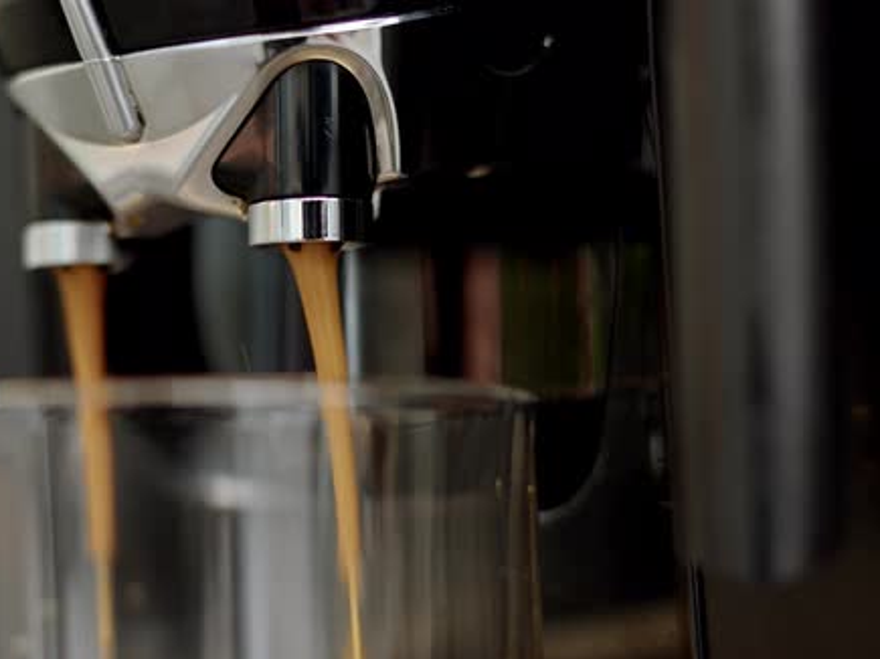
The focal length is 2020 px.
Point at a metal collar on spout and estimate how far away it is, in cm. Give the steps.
Pixel: (308, 221)
Opposite edges: (249, 223), (371, 217)
Size in pixels = sqrt((371 - 249)**2 + (223 - 217)**2) = 122 px
Physical size ~ 1.3 cm
Depth = focal length * physical size / size in pixels = 2020 * 1.3 / 122 = 21.5 cm
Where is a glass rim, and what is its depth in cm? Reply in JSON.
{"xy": [152, 393], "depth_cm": 21.8}
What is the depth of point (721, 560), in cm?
18.0
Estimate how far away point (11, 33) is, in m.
0.23
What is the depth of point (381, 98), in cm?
21.2
